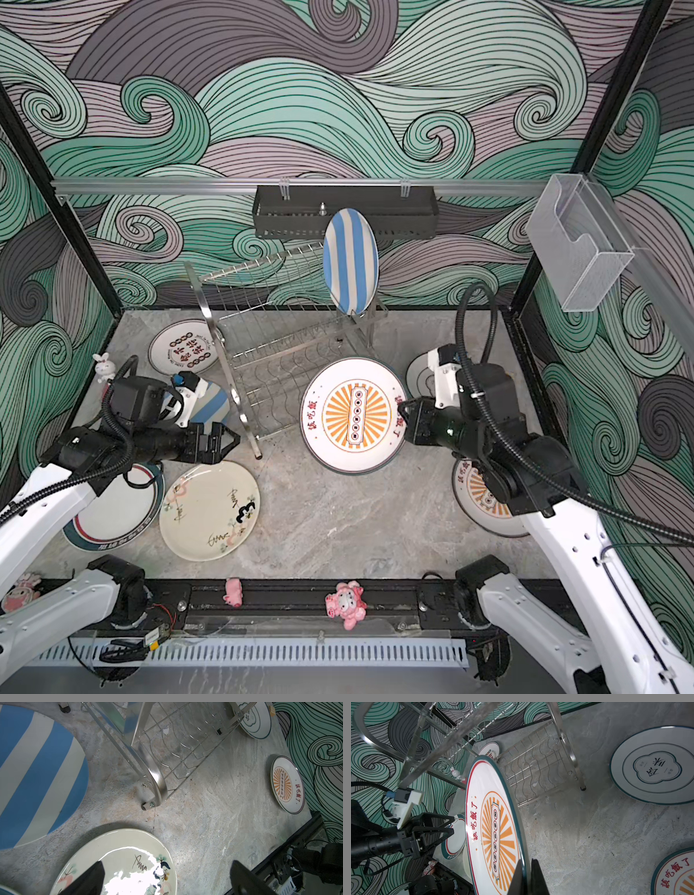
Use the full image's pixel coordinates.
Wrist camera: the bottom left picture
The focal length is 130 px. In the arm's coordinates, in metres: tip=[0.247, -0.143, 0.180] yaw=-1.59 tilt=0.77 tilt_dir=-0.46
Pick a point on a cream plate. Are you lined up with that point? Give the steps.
Cream plate: at (120, 853)
Spot straight below the gripper: (133, 840)
Offset right in the image ≈ -0.019 m
Offset up in the image ≈ -0.021 m
Image right, in the arm's axes = (cos(yaw), sin(yaw)) = (cos(-1.59), sin(-1.59)) = (-0.019, -1.000)
Image up, in the arm's axes = (-sin(yaw), cos(yaw)) = (1.000, -0.019)
Move = offset right · image right + offset up · image up = -0.019 · (-0.019, -1.000) + (-0.021) · (1.000, -0.019) = (-0.021, 0.019) m
Goal = tip + move = (0.247, -0.143) + (-0.021, 0.019) = (0.226, -0.124) m
Distance to move = √((-0.021)² + 0.019²) = 0.028 m
Lined up (within 0.02 m)? 0.028 ≥ 0.02, so no
